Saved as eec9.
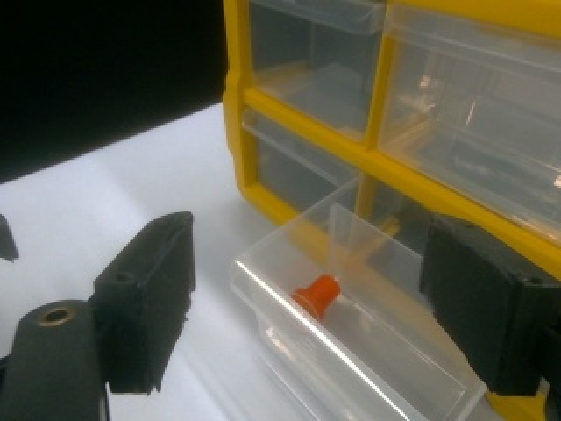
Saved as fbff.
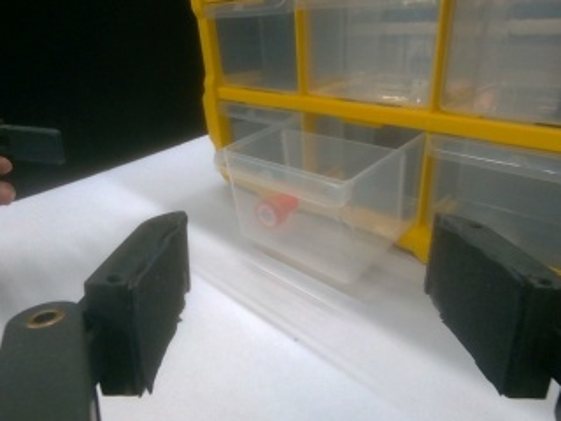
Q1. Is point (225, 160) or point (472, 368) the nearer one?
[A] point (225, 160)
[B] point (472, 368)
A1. [B] point (472, 368)

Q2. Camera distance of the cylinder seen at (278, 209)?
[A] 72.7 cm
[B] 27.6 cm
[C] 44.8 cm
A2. [B] 27.6 cm

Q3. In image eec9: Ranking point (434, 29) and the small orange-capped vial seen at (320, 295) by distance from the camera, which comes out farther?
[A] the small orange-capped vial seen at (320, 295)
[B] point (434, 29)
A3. [A] the small orange-capped vial seen at (320, 295)

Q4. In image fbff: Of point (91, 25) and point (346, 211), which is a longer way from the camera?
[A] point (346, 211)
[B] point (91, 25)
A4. [B] point (91, 25)

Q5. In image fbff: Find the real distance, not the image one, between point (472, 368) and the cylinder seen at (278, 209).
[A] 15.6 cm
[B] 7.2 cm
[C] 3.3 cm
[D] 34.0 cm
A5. [A] 15.6 cm

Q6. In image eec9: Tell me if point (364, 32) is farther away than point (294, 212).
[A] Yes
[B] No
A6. [B] No

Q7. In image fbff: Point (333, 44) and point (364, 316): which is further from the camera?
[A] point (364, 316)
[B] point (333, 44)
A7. [B] point (333, 44)

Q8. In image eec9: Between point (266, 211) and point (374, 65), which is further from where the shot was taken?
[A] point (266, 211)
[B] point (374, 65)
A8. [A] point (266, 211)

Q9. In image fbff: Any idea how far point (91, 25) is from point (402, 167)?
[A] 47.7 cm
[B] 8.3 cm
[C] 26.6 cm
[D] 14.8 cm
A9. [A] 47.7 cm

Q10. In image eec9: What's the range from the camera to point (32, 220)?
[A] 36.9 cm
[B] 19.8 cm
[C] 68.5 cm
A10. [A] 36.9 cm

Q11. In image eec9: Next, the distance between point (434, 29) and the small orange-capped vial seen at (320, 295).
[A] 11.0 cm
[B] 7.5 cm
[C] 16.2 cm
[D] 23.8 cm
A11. [C] 16.2 cm

